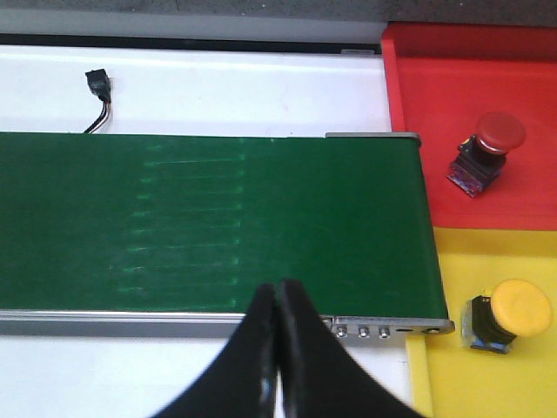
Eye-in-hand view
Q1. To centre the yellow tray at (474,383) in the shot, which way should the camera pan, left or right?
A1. right

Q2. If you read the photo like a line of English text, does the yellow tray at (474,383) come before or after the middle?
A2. after

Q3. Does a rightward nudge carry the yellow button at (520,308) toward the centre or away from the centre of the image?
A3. away from the centre

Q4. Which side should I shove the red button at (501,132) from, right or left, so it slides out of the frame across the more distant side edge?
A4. right

